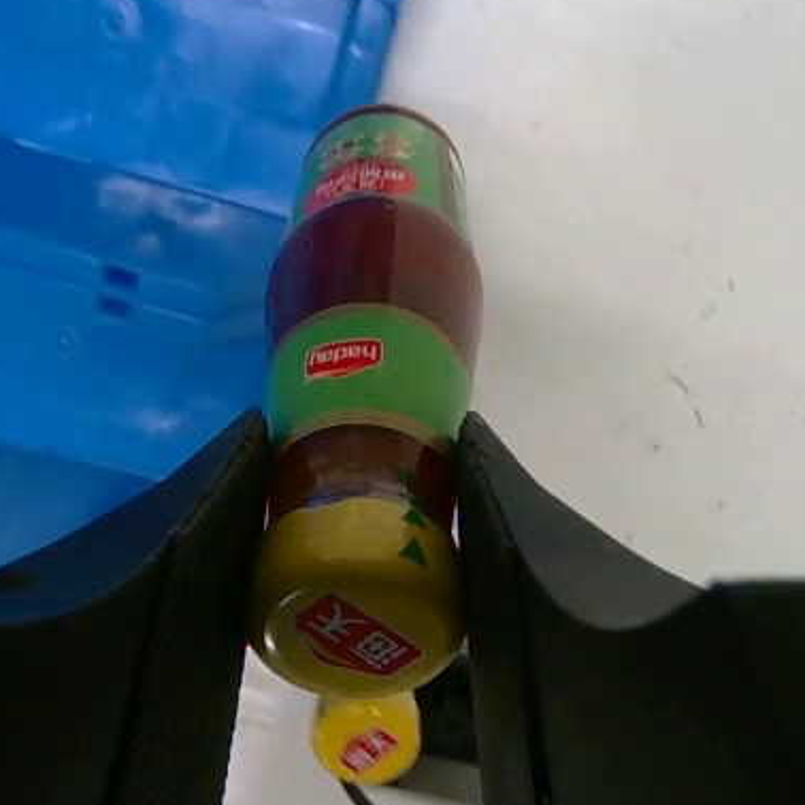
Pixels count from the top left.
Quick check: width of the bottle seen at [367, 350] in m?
0.036
